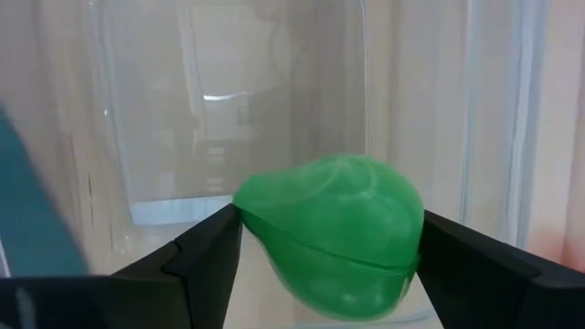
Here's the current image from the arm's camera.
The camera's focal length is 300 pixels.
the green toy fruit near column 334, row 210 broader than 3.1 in No
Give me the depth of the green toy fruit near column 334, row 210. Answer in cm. Approximately 7.8 cm
